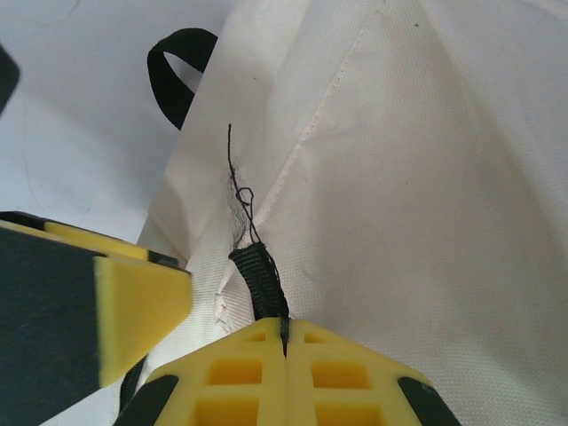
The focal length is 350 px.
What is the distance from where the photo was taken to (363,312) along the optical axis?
16.4cm

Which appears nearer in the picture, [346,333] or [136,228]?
[346,333]

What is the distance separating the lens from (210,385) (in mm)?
62

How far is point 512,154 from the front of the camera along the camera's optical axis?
0.150 meters

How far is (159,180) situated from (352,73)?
14.7cm

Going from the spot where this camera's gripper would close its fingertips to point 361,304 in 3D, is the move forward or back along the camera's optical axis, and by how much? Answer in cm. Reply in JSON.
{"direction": "forward", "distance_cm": 7.1}

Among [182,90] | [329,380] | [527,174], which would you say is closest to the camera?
[329,380]

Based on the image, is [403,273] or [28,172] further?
[28,172]

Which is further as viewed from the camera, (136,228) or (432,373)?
(136,228)

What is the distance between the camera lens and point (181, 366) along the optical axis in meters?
0.067

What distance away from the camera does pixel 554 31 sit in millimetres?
151

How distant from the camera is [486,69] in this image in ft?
0.521

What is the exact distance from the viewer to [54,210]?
0.878 feet

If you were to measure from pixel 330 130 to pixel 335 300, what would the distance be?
83mm

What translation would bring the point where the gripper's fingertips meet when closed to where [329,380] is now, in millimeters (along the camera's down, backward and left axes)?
(1, 21, -9)

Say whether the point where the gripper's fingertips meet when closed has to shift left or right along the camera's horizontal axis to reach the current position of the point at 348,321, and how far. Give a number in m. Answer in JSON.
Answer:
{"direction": "right", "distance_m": 0.030}

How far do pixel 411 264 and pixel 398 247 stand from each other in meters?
0.010

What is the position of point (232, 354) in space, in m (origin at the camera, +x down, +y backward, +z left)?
(0.030, -0.072, 0.010)

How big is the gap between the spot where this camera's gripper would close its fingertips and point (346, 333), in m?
0.080

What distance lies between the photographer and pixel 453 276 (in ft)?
0.512

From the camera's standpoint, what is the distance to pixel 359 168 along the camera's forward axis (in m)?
0.170

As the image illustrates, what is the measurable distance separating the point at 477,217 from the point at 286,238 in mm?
89

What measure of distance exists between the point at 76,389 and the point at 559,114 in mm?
203

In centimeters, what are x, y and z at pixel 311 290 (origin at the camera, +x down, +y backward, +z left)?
(3.9, -17.0, -1.5)

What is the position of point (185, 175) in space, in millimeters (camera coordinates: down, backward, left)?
(-21, -205, 57)

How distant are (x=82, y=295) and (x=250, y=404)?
0.190 feet

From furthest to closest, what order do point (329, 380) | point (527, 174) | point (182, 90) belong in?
point (182, 90) > point (527, 174) > point (329, 380)
